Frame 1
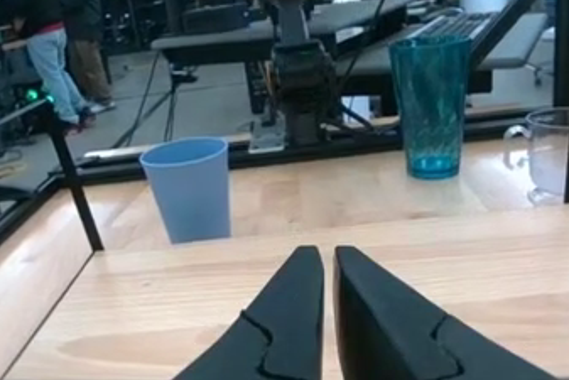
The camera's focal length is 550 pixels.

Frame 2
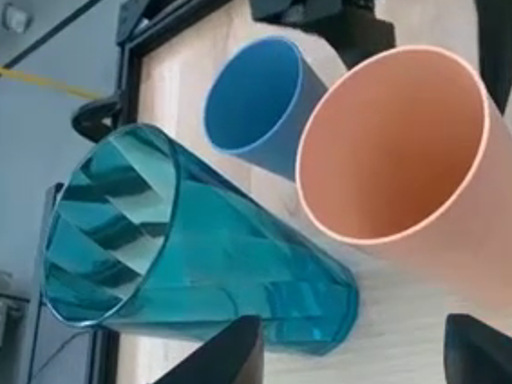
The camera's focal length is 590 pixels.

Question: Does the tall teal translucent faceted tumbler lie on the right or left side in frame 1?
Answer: Right

